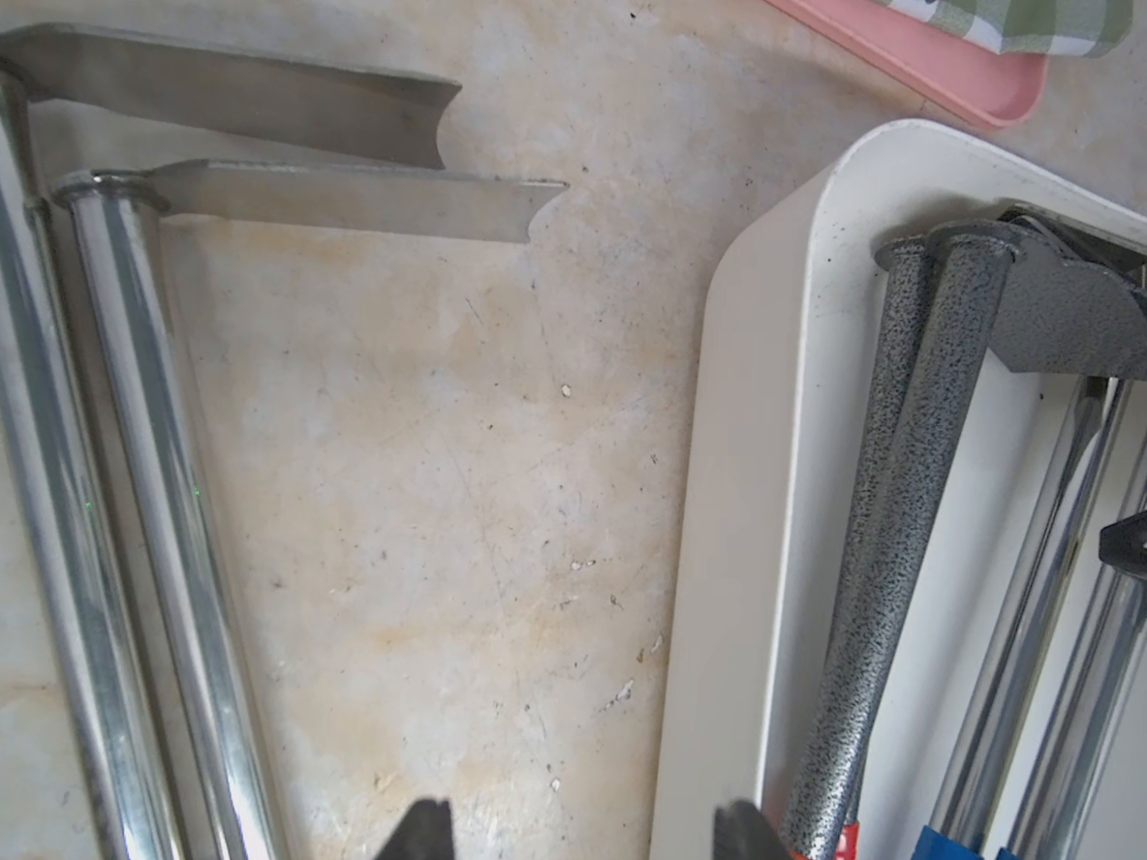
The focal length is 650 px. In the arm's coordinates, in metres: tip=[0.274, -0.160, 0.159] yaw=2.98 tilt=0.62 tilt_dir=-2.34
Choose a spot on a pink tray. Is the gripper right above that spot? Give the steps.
Pink tray: pixel (984, 84)
Where the gripper would land: (401, 602)
Offset right in the picture ≈ 0.283 m
Offset up in the picture ≈ 0.223 m
Picture right, in the arm's axes = (cos(yaw), sin(yaw)) = (cos(2.98), sin(2.98)) = (-0.987, 0.161)
Picture up, in the arm's axes = (-sin(yaw), cos(yaw)) = (-0.161, -0.987)
Move = offset right * picture right + offset up * picture up = 0.283 * (-0.987, 0.161) + 0.223 * (-0.161, -0.987) = (-0.315, -0.175) m
Target = tip + move = (0.274, -0.160) + (-0.315, -0.175) = (-0.041, -0.335) m
Length of the move = sqrt((-0.315)^2 + (-0.175)^2) = 0.360 m
Lined up (within 0.02 m)? 0.360 >= 0.02, so no
